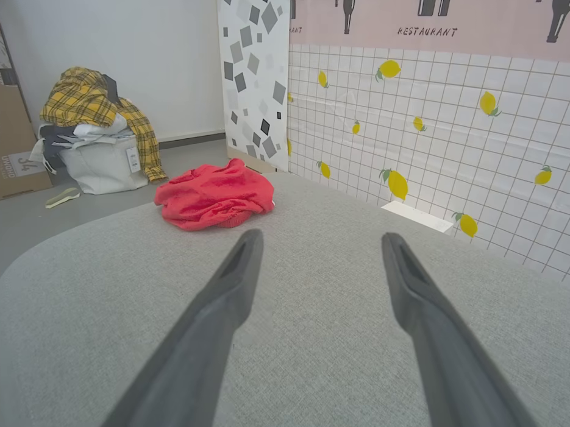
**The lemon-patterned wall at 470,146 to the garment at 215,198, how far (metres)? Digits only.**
0.724

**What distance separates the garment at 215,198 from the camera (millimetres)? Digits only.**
435

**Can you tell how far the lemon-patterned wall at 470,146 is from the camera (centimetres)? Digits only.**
79.1

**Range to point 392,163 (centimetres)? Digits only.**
99.5

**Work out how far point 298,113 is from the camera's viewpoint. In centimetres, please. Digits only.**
125.9

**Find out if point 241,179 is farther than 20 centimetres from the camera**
Yes.

